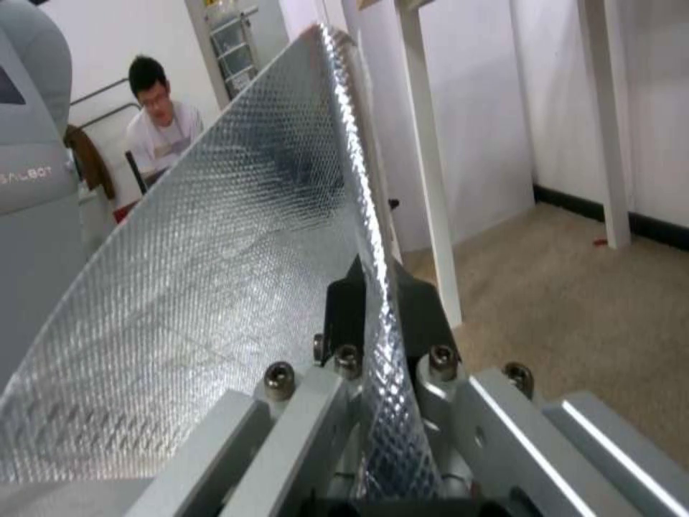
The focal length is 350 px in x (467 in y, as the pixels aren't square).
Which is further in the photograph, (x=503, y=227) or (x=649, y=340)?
(x=503, y=227)

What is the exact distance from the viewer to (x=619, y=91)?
95.1 cm

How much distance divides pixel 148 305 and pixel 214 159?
0.06 m

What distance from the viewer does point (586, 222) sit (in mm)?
1184

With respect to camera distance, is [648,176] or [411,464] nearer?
[411,464]

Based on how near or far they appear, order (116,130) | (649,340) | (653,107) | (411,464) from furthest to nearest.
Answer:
1. (116,130)
2. (653,107)
3. (649,340)
4. (411,464)

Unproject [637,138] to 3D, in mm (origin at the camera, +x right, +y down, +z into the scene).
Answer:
(798, -250, 938)

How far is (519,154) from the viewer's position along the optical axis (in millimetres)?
1389

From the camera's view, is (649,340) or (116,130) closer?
(649,340)

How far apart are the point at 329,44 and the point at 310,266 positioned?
0.08 m

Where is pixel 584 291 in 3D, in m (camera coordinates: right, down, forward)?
(0.642, 0.062, 0.926)

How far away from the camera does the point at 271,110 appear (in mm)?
157

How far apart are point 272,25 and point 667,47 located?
3.77 meters

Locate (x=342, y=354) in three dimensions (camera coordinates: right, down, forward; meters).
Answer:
(-0.001, 0.020, 0.100)

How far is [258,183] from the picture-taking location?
0.543 feet

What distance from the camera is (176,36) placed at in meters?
2.82

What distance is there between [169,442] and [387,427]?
111 mm

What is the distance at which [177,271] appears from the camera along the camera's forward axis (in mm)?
159

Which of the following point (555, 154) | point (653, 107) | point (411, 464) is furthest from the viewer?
point (555, 154)

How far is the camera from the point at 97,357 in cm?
14.3

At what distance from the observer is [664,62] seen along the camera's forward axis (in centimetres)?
82.2

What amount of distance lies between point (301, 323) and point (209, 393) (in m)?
0.05

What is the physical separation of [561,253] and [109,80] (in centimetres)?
329.9
